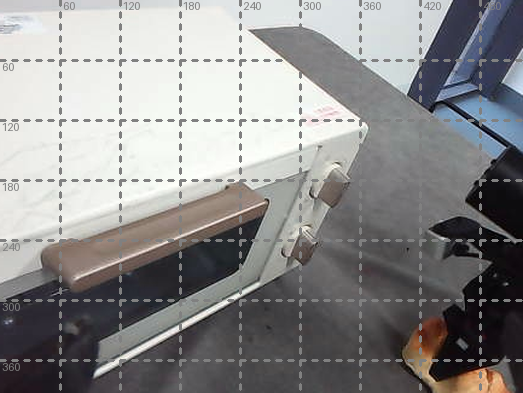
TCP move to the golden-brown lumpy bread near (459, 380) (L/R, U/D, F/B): right by 0.140 m; down by 0.255 m; forward by 0.303 m
